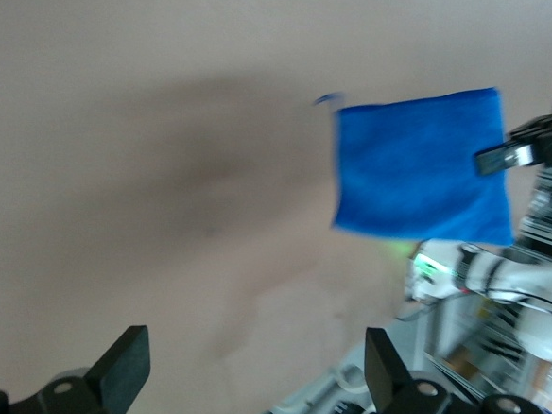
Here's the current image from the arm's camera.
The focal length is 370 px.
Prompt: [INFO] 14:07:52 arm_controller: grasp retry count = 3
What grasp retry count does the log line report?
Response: The log line reports a grasp retry count of 3.

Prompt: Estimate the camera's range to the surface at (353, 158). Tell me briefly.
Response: In camera coordinates, the surface at (353, 158) has a depth of 44.1 cm.

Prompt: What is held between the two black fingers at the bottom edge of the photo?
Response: Nothing

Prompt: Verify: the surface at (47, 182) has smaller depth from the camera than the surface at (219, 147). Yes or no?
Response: Yes.

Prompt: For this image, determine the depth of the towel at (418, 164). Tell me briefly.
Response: In camera coordinates, the towel at (418, 164) has a depth of 41.6 cm.

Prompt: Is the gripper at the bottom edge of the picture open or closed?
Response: Open

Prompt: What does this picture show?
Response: A blue cloth is held up by a second robot gripper on the right against a plain, pale background, with the camera's own black gripper fingers along the bottom edge and some equipment at the lower right.

